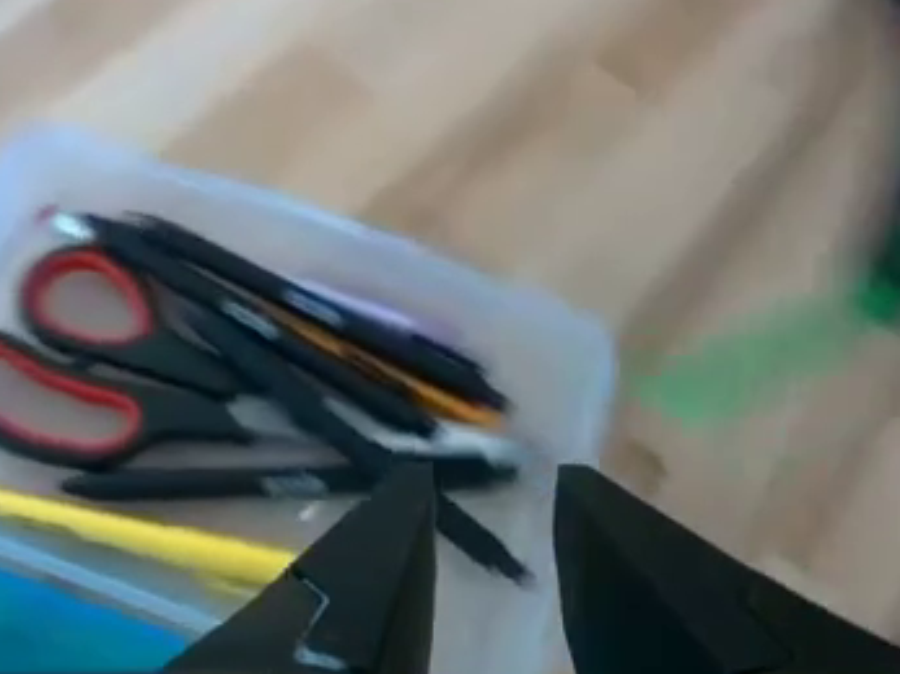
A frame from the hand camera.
With sorted(objs, key=lambda o: -o.x), would the yellow pen at [102, 524] appear after or before a detection at the image's centre column?
after
Right or left: which direction should I push the yellow pen at [102, 524] to close its gap with the photo's centre line?
right
